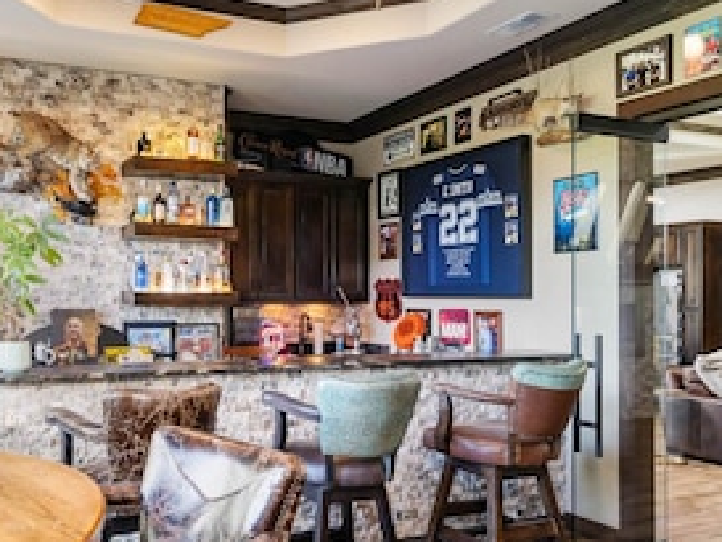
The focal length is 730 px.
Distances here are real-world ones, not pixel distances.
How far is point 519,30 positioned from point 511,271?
4.99 feet

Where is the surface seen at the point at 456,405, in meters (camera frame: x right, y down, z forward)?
(0.46, 0.71, 3.97)

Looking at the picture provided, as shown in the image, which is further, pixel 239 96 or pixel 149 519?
pixel 239 96

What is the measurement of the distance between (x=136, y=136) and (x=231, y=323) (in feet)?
5.68

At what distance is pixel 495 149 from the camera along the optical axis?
17.1ft

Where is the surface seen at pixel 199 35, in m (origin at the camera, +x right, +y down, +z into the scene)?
(-1.06, -1.51, 4.56)

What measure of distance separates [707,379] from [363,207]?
3086 mm

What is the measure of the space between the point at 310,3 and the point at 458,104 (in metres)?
1.43

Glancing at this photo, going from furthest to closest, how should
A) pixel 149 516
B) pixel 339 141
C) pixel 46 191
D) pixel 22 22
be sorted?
1. pixel 339 141
2. pixel 46 191
3. pixel 22 22
4. pixel 149 516

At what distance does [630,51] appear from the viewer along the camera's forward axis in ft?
14.3

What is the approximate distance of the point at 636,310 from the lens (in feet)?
14.2

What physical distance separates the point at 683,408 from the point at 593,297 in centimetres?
272

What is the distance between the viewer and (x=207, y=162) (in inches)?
208

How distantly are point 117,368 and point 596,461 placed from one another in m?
2.73

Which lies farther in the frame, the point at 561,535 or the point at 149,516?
the point at 561,535

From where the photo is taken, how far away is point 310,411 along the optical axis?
2.95m

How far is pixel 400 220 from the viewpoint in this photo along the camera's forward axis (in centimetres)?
633

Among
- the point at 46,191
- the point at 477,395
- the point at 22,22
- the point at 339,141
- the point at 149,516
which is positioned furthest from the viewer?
the point at 339,141

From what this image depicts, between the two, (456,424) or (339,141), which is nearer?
(456,424)

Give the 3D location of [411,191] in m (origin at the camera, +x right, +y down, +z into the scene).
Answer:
(0.36, -0.65, 6.17)

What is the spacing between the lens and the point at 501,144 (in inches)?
203

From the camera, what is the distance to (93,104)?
16.5ft

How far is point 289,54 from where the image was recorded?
488cm
